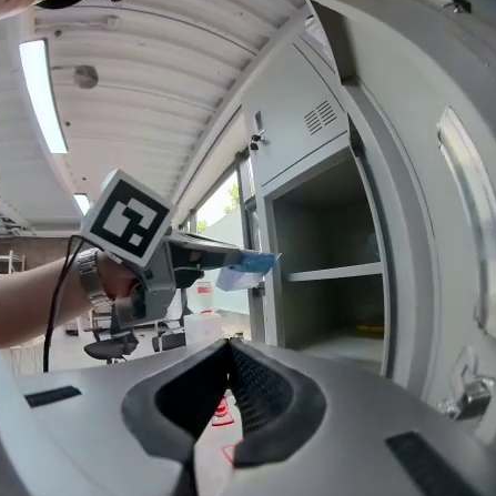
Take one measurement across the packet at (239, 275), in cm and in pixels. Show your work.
Physical span ≈ 10.0 cm
Edge pixels: (222, 290), (267, 253)
Apparent span = √((267 - 222)² + (290 - 253)²) = 58 px
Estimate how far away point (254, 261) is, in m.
0.260
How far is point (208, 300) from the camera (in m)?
1.482
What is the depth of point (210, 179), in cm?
229.0
